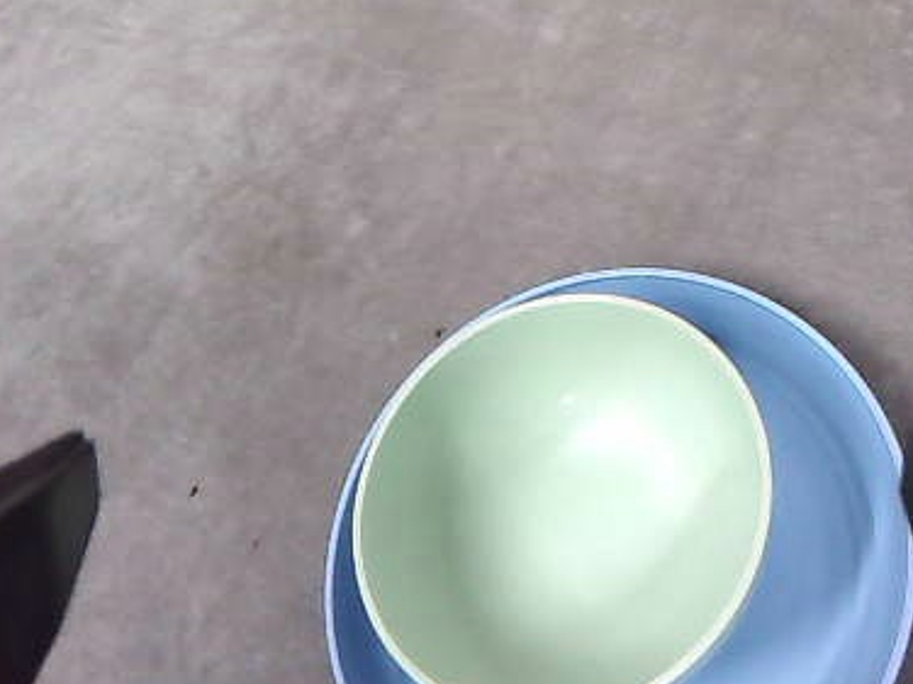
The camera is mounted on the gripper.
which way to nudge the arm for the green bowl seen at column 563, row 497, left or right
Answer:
Right.
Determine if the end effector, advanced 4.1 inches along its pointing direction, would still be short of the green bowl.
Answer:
Yep.
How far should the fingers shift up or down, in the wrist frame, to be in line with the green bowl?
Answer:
Down: 6.7 inches.
